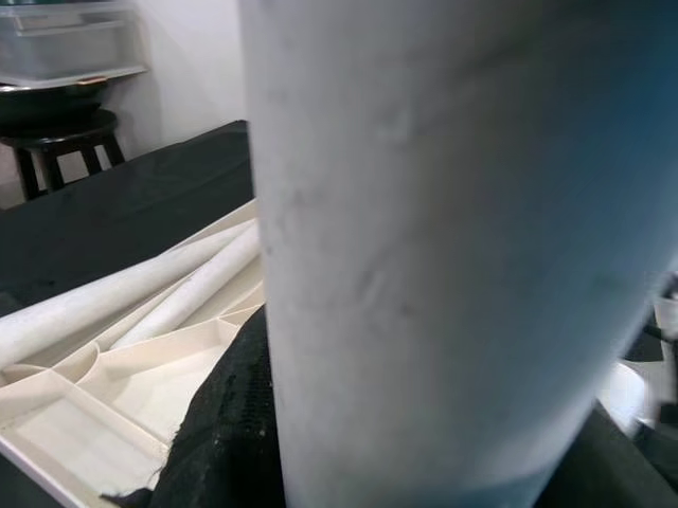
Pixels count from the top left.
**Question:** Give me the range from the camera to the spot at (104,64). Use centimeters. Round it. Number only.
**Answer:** 88

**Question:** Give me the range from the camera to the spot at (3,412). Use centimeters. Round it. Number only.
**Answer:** 30

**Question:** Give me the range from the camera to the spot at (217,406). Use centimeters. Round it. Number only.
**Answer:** 7

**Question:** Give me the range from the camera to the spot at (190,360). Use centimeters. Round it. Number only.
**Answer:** 35

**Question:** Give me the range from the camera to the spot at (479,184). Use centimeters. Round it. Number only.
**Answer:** 4

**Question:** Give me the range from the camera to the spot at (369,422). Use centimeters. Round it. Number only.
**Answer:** 6

